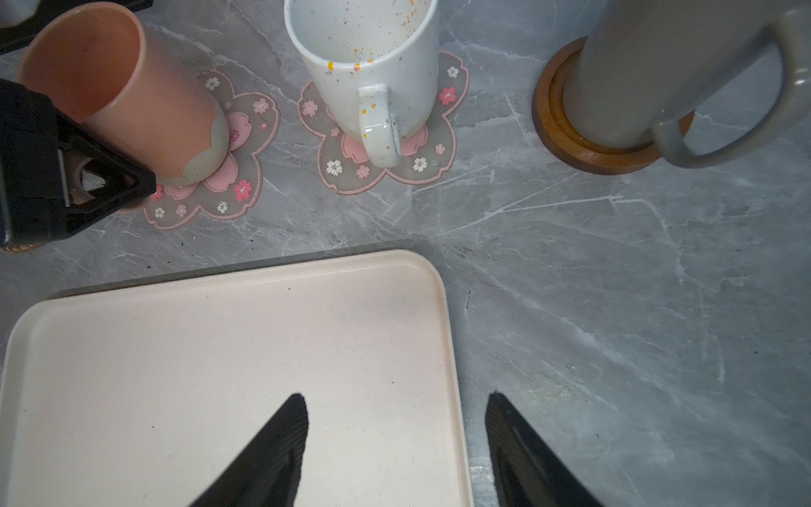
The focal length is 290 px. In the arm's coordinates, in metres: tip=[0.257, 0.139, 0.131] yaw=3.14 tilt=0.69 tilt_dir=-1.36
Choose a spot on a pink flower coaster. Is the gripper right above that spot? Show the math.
Pink flower coaster: pixel (237, 188)
Where the gripper would land: (421, 354)
Gap right in the picture ≈ -0.163 m
Gap up in the picture ≈ 0.132 m
Picture right, in the arm's axes = (cos(yaw), sin(yaw)) = (cos(3.14), sin(3.14)) = (-1.000, 0.002)
Picture up, in the arm's axes = (-sin(yaw), cos(yaw)) = (-0.002, -1.000)
Move = gap right · picture right + gap up · picture up = -0.163 · (-1.000, 0.002) + 0.132 · (-0.002, -1.000) = (0.163, -0.132) m
Target = tip + move = (0.257, 0.139) + (0.163, -0.132) = (0.420, 0.007) m
Distance to move = √(0.163² + (-0.132)²) = 0.210 m
Lined up (within 0.02 m)? 0.210 ≥ 0.02, so no
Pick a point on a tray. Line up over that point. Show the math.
Tray: pixel (220, 351)
Where the gripper would land: (421, 354)
Gap right in the picture ≈ -0.163 m
Gap up in the picture ≈ 0.000 m
Picture right, in the arm's axes = (cos(yaw), sin(yaw)) = (cos(3.14), sin(3.14)) = (-1.000, 0.002)
Picture up, in the arm's axes = (-sin(yaw), cos(yaw)) = (-0.002, -1.000)
Move = gap right · picture right + gap up · picture up = -0.163 · (-1.000, 0.002) + 0.000 · (-0.002, -1.000) = (0.163, 0.000) m
Target = tip + move = (0.257, 0.139) + (0.163, 0.000) = (0.420, 0.139) m
Distance to move = √(0.163² + 0.000²) = 0.163 m
Lined up already (within 0.02 m)? 0.163 ≥ 0.02, so no
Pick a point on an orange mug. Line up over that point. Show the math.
Orange mug: pixel (131, 88)
Where the gripper would land: (421, 354)
Gap right in the picture ≈ -0.163 m
Gap up in the picture ≈ 0.153 m
Picture right, in the arm's axes = (cos(yaw), sin(yaw)) = (cos(3.14), sin(3.14)) = (-1.000, 0.002)
Picture up, in the arm's axes = (-sin(yaw), cos(yaw)) = (-0.002, -1.000)
Move = gap right · picture right + gap up · picture up = -0.163 · (-1.000, 0.002) + 0.153 · (-0.002, -1.000) = (0.163, -0.153) m
Target = tip + move = (0.257, 0.139) + (0.163, -0.153) = (0.420, -0.014) m
Distance to move = √(0.163² + (-0.153)²) = 0.224 m
Lined up already (within 0.02 m)? 0.224 ≥ 0.02, so no
